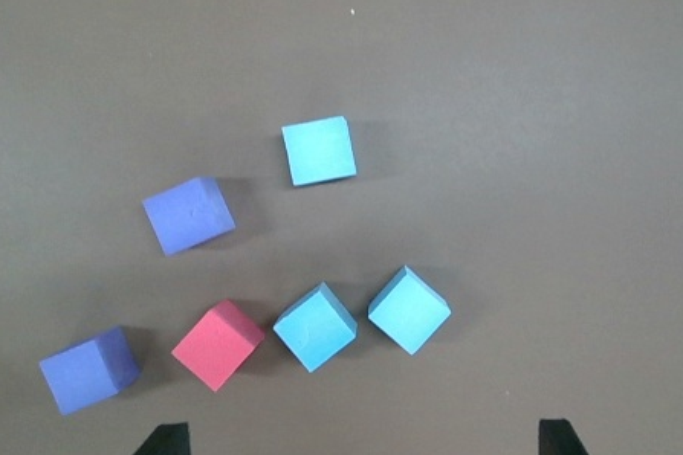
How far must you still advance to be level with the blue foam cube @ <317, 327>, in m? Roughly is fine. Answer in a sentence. For the fingertips to be even with the blue foam cube @ <317, 327>, the arm must advance 0.42 metres.
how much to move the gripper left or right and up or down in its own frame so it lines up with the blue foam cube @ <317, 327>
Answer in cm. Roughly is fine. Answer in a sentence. It's 7 centimetres to the left and 10 centimetres down in the gripper's frame.
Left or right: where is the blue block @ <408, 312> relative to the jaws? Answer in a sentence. Relative to the gripper, the blue block @ <408, 312> is on the right.
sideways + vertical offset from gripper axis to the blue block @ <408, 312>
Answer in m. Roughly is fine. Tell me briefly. Go 0.02 metres to the right and 0.09 metres down.
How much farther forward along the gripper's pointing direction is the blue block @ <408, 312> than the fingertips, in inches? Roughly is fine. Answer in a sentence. Along the tool axis, the blue block @ <408, 312> sits beyond the tool tip by 17 inches.
